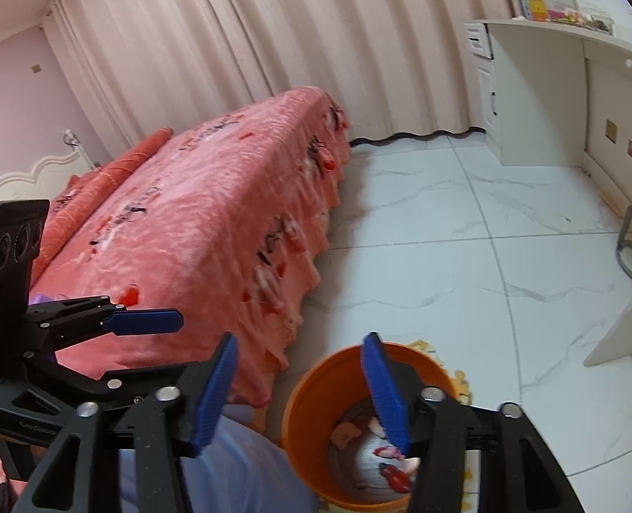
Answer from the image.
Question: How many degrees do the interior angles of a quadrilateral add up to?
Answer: 360 degrees.

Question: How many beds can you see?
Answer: One bed.

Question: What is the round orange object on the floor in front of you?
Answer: It is an open plastic bucket or bin with a few small items inside.

Question: Camera-to-pink blanket at (205, 214) range? Give it in cm. Round it. Write numbers in words.
Answer: Forty-nine centimetres.

Question: From where this photo was taken, how far away is the point at (406, 285)? Give it in cm. Round it. Write numbers in words.
Answer: Eighty-six centimetres.

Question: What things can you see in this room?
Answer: I can see a bed with a cover, long curtains, a white desk, an orange bin with small items in it, a marble-look tiled floor and black gripper parts with blue pads.

